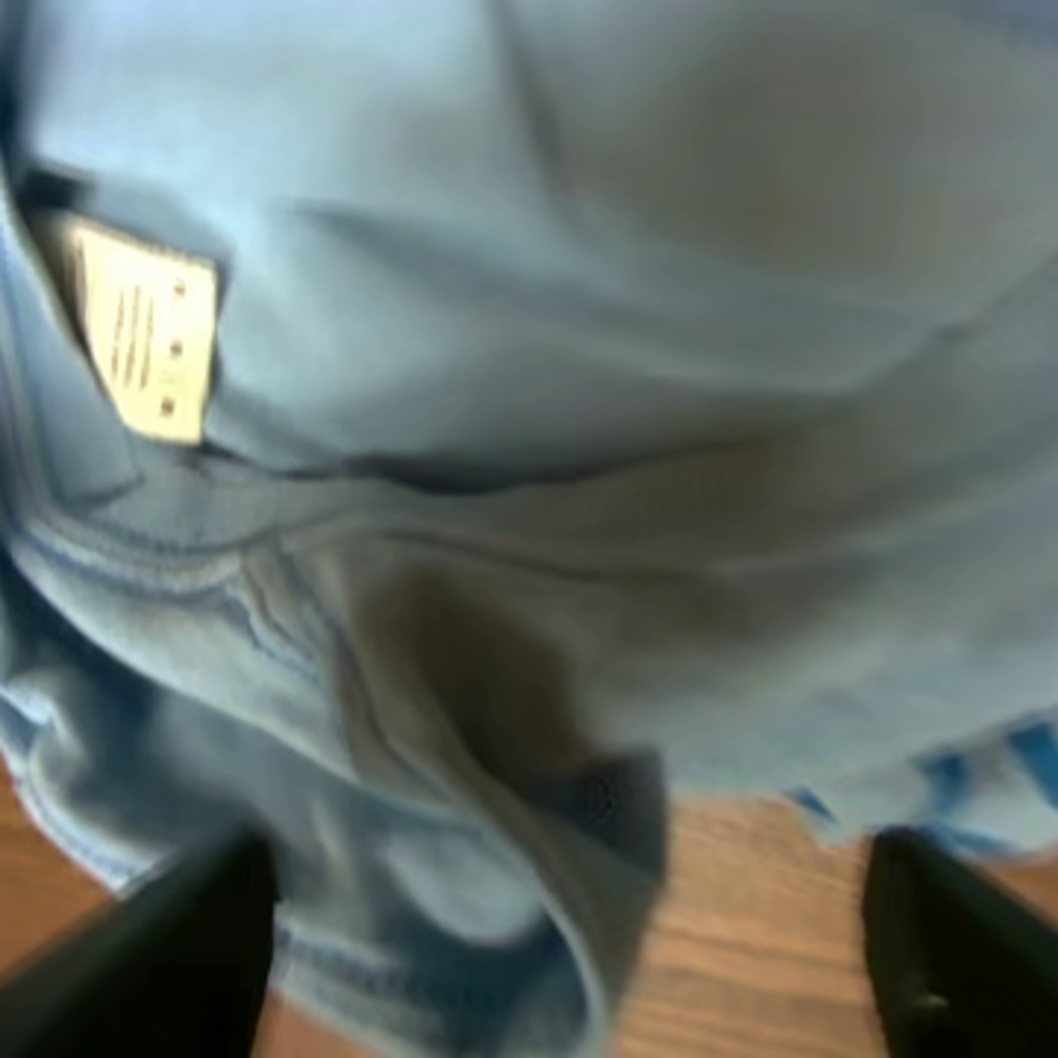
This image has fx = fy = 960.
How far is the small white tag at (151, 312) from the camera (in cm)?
13.1
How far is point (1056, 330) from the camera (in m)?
0.127
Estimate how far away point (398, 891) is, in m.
0.141
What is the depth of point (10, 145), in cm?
12.8
